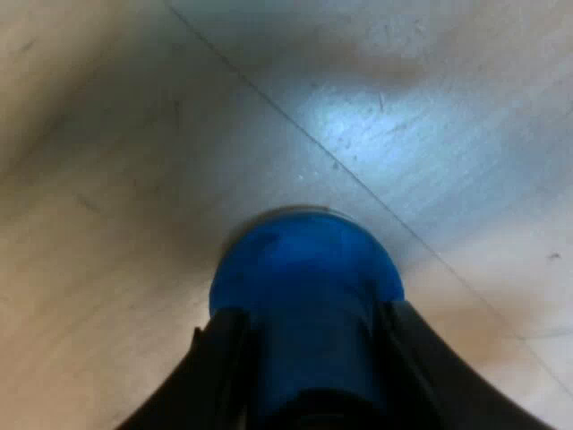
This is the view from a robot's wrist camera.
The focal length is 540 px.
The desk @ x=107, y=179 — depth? Roughly 137 mm from the viewpoint.
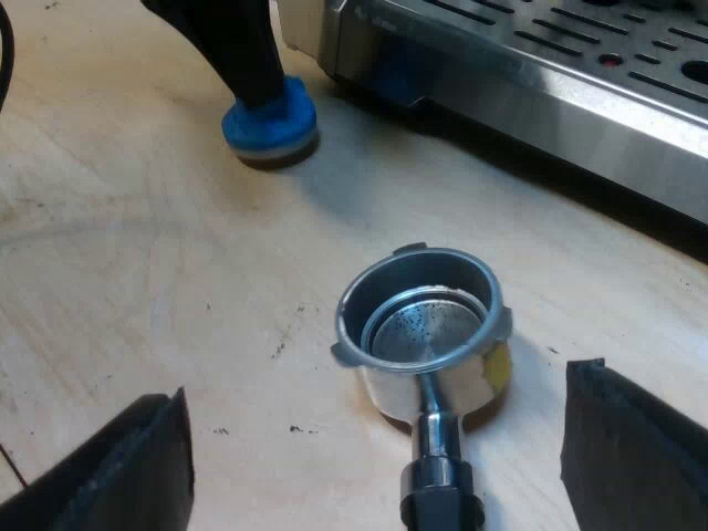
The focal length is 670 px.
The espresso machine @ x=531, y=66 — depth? Roughly 307 mm from the viewpoint.
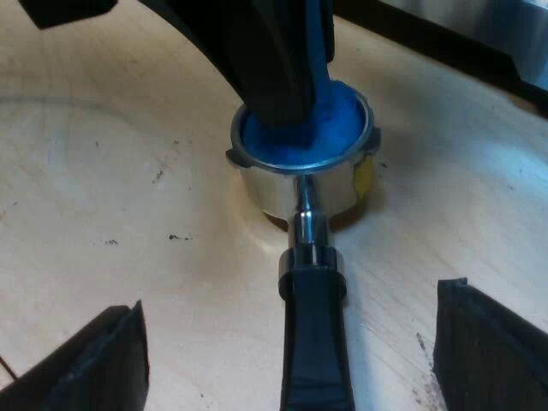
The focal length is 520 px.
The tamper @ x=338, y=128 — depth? Roughly 202 mm from the viewpoint.
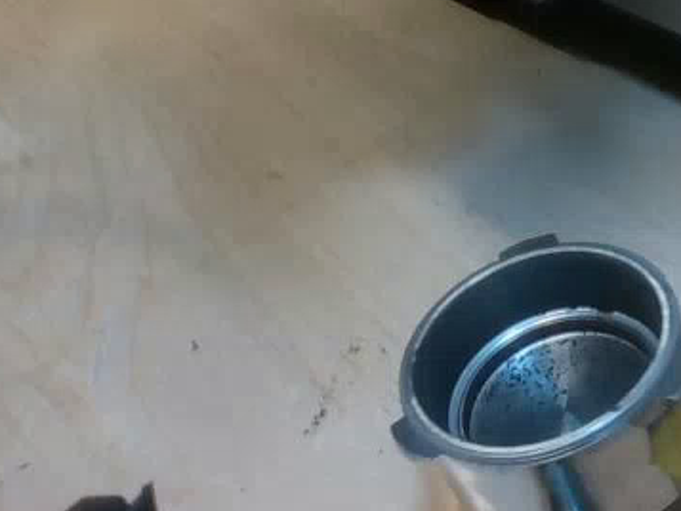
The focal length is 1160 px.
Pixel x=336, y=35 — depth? Roughly 388 mm from the viewpoint.
